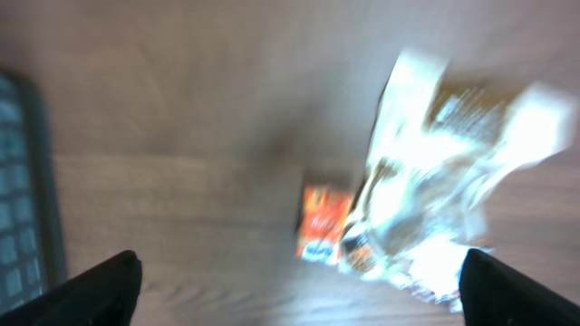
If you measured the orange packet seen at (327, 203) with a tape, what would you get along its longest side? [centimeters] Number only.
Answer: 9
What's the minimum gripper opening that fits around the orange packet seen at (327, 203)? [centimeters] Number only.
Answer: 5
